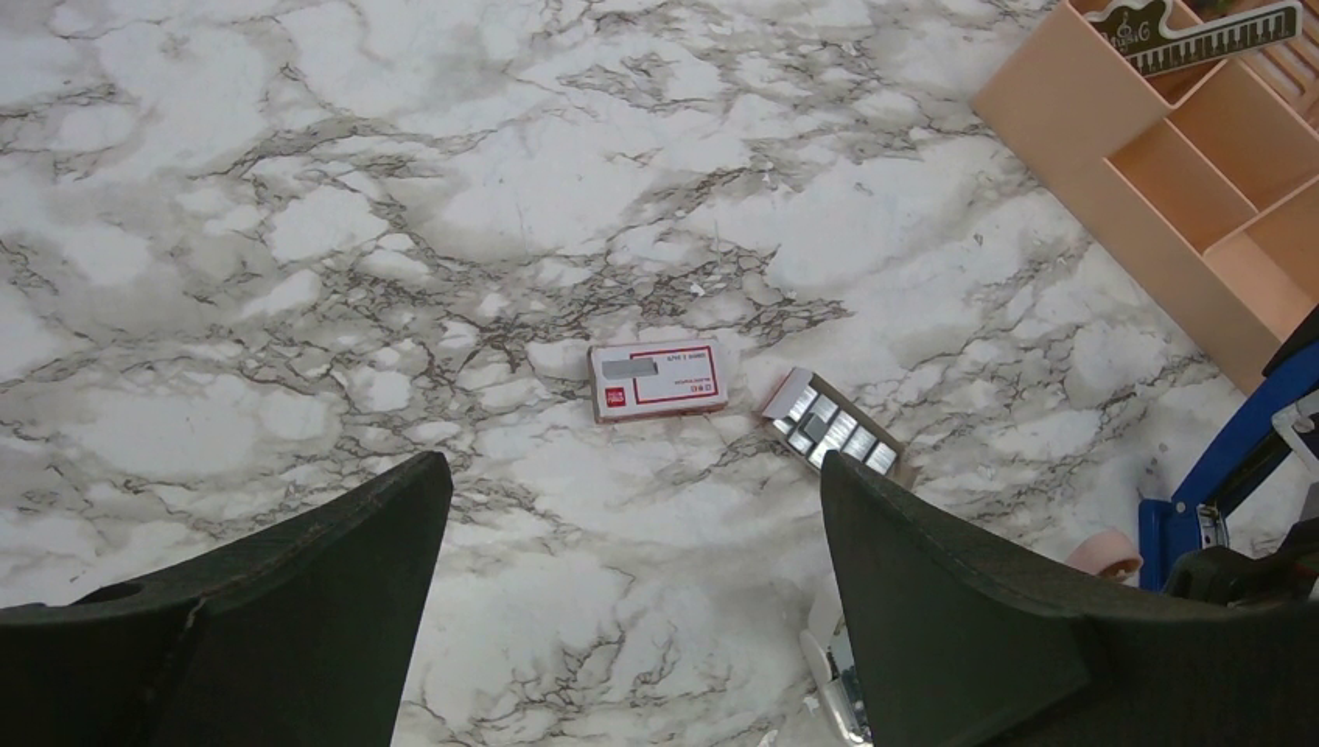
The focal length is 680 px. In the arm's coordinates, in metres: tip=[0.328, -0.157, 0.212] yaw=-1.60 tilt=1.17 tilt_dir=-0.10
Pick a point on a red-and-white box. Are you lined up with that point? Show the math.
Red-and-white box: at (657, 380)
Spot straight below the gripper: (582, 534)
Error right in the picture ≈ 0.035 m
Error up in the picture ≈ 0.075 m
Picture right, in the arm's axes = (cos(yaw), sin(yaw)) = (cos(-1.60), sin(-1.60)) = (-0.029, -1.000)
Picture up, in the arm's axes = (-sin(yaw), cos(yaw)) = (1.000, -0.029)
Move = error right · picture right + error up · picture up = 0.035 · (-0.029, -1.000) + 0.075 · (1.000, -0.029) = (0.074, -0.037) m
New position = tip + move = (0.328, -0.157) + (0.074, -0.037) = (0.402, -0.194) m
Distance to move = √(0.074² + (-0.037)²) = 0.083 m
Lined up (within 0.02 m)? 0.083 ≥ 0.02, so no
